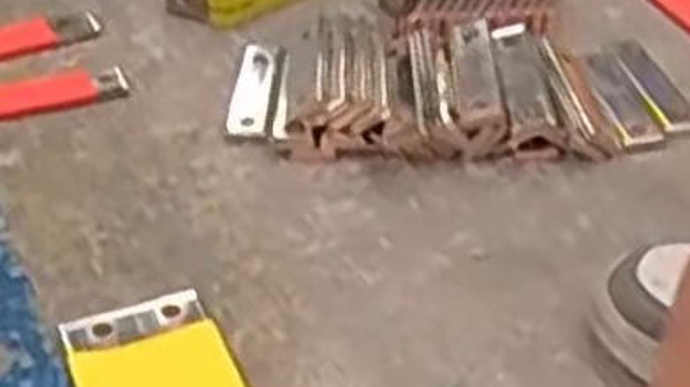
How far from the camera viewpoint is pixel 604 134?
2.832 feet

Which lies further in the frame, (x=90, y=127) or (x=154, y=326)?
(x=90, y=127)

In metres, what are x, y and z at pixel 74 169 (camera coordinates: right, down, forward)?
(-0.171, -0.015, 0.854)

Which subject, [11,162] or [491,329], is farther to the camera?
[11,162]

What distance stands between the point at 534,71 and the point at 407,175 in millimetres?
121

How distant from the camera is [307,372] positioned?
713 mm

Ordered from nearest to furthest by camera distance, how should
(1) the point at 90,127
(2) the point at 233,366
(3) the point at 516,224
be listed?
(2) the point at 233,366 < (3) the point at 516,224 < (1) the point at 90,127

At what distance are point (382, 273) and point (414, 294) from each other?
0.026 m

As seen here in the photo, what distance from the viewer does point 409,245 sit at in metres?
0.795

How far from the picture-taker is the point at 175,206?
0.825 m

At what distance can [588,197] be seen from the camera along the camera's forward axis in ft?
2.705

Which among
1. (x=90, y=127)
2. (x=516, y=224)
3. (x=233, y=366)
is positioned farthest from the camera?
(x=90, y=127)

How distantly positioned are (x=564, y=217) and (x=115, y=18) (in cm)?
38.6

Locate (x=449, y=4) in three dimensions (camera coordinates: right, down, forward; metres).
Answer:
(0.074, -0.134, 0.957)

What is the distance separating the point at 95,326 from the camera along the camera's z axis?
0.724 m

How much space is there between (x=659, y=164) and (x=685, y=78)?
0.366 feet

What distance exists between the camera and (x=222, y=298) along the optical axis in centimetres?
75.3

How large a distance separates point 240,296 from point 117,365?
0.084m

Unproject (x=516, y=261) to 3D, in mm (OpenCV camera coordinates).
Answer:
(99, 39, 779)

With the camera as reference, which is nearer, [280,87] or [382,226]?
[382,226]

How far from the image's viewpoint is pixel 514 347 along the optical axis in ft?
2.377

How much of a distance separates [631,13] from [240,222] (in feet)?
1.220

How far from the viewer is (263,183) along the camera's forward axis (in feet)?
2.736
